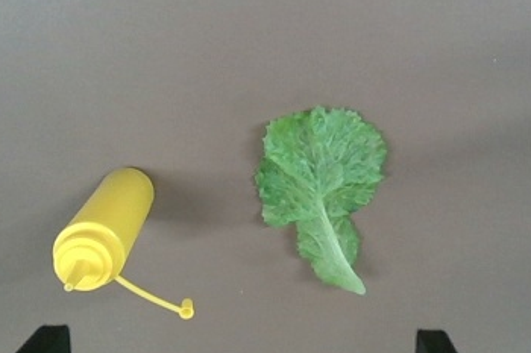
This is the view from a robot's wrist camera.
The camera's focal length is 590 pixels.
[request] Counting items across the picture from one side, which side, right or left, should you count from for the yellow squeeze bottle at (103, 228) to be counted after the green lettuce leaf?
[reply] right
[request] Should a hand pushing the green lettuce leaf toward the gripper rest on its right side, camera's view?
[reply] yes
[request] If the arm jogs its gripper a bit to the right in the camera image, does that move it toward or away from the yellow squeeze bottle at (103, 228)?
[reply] away from
